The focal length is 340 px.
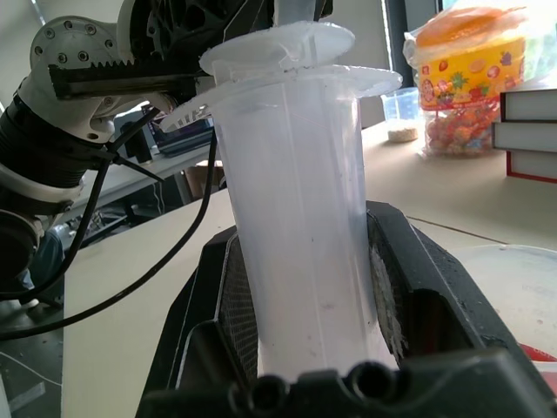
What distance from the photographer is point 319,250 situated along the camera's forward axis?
0.076 meters

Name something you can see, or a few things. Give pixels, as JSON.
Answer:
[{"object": "clear barrel", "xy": [300, 226]}]

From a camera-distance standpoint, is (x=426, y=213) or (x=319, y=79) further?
(x=426, y=213)

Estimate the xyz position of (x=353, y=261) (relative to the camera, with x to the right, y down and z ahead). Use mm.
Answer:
(18, 12, 79)

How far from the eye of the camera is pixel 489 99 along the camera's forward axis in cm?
43.1

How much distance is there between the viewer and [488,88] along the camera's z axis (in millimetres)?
422

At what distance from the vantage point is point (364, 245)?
0.081m

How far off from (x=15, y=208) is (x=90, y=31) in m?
0.126

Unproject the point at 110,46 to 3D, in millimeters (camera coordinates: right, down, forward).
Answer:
(-88, -86, 181)

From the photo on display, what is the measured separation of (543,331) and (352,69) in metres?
0.230

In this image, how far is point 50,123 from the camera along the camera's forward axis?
197mm

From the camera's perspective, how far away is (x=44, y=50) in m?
0.186

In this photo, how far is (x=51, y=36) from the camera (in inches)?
7.22

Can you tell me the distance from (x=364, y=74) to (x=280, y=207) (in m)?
0.034

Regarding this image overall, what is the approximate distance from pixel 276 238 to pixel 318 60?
0.041 m

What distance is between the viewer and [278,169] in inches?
2.90

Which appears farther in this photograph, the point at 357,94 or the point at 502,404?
the point at 357,94

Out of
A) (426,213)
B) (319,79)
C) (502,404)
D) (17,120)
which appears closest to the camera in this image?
(502,404)
